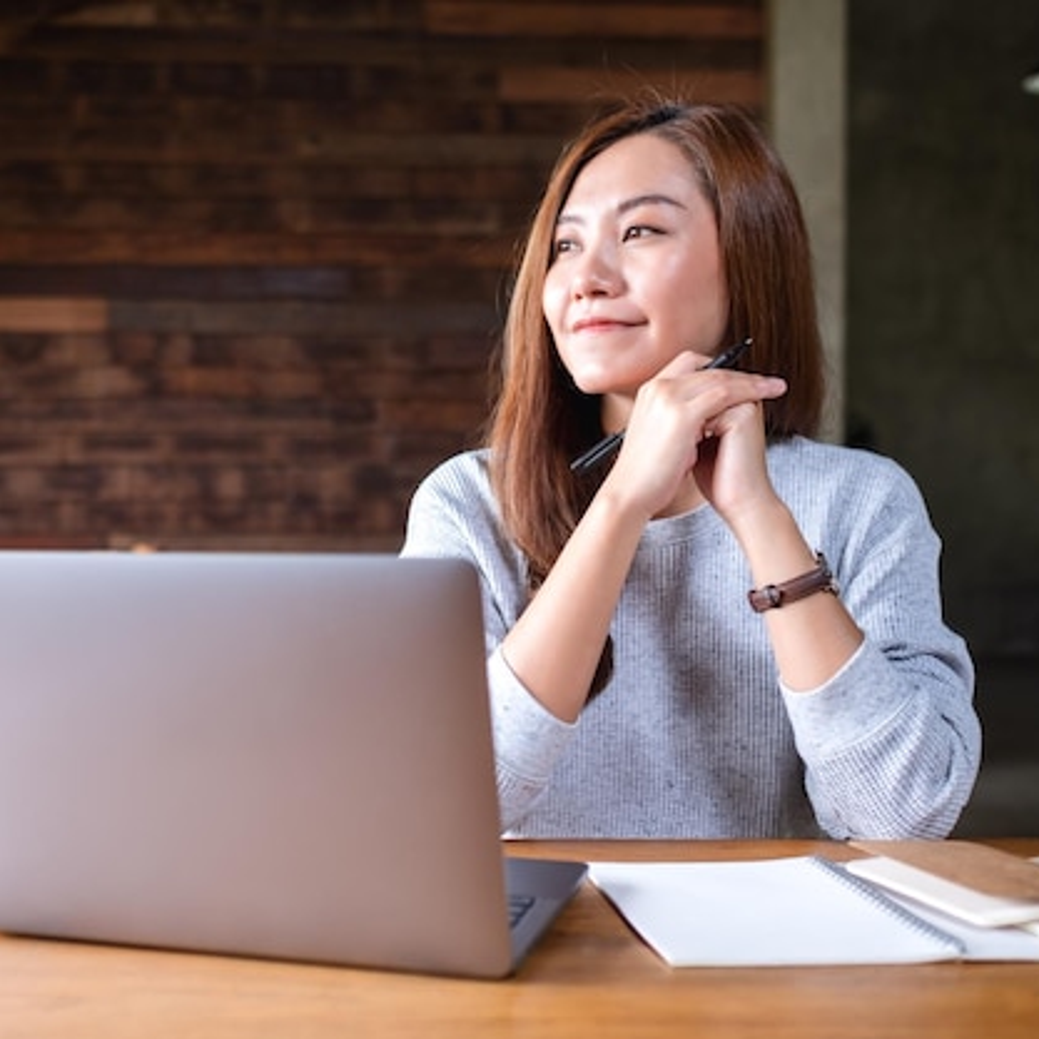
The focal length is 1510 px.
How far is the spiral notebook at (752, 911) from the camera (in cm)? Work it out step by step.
Edges: (588, 867), (960, 955)
True size ≈ 25.3 cm
Size in the image = √((960 − 588)² + (955 − 867)²) = 382 px
Distance from the camera = focal length × true size ÷ size in the image = 1510 × 25.3 ÷ 382 = 100.0 cm
